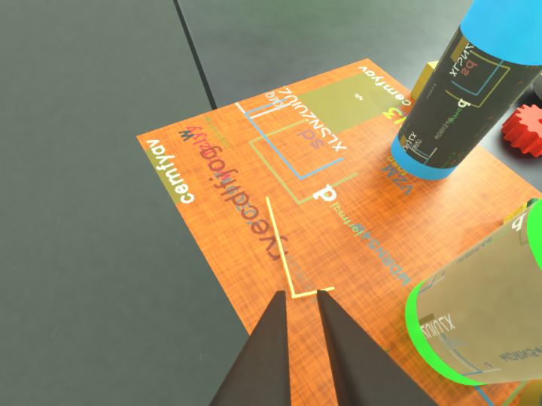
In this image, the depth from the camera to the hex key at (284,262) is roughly 20.7 centimetres.
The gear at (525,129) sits 28.7 centimetres from the camera.
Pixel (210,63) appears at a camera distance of 32.9 centimetres.
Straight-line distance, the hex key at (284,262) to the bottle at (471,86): 16.3 centimetres.
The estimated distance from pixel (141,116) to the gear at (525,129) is 120.4 centimetres.
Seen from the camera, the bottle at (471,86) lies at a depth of 19.5 centimetres.
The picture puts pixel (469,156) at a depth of 28.4 centimetres.
